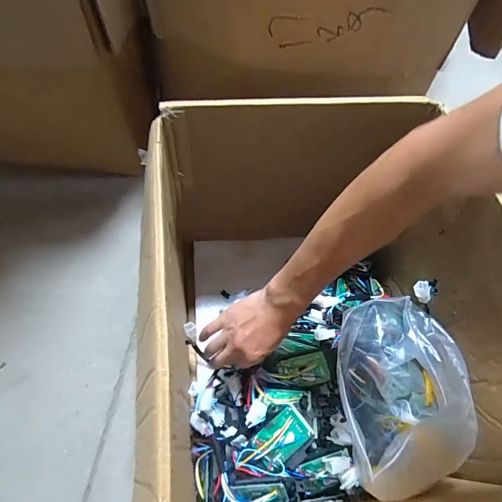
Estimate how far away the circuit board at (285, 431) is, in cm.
49.6
